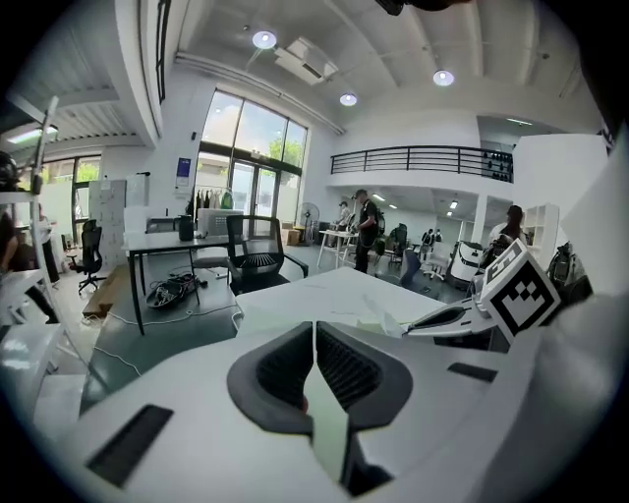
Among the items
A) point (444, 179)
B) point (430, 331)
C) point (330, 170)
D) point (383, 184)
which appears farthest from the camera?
point (330, 170)

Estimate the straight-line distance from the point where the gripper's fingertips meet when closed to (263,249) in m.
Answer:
1.33

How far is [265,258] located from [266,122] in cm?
536.0

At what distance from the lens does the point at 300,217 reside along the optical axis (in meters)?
5.82

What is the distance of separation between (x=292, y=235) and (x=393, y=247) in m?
3.31

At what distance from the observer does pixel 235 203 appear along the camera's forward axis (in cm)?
430.7

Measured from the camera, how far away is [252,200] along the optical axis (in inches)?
183.72

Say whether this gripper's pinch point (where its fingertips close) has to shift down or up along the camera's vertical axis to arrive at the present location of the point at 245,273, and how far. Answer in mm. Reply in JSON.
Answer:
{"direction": "down", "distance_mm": 172}

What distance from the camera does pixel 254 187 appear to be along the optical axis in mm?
4593

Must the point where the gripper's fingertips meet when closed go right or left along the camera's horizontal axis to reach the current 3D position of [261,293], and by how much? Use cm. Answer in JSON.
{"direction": "left", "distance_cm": 20.5}

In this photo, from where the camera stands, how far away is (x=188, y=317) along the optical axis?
1215 mm

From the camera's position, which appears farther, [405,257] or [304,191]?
[304,191]

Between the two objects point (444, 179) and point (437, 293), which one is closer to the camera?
point (437, 293)

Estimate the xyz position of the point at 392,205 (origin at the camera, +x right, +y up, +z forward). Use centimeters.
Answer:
(383.2, 205.7, 668.4)

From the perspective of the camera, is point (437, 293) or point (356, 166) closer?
point (437, 293)

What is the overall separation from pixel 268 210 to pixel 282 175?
4.751 ft

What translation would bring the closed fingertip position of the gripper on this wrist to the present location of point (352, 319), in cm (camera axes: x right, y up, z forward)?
(11.9, -18.9, 35.4)

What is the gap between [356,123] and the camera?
5023 millimetres

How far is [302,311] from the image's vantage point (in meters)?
0.47

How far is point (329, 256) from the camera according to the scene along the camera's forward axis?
4408 mm

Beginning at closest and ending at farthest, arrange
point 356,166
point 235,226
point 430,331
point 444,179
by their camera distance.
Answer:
point 430,331, point 235,226, point 444,179, point 356,166

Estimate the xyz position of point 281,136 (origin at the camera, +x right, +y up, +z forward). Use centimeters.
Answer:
(-120.0, 409.4, 464.8)

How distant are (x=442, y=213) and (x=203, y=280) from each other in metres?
8.07

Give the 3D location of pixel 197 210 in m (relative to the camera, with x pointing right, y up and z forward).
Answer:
(-3.175, 1.002, 3.369)

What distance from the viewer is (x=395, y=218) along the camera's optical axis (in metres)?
6.65

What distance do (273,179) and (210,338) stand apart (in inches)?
204.15

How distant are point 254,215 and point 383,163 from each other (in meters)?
5.20
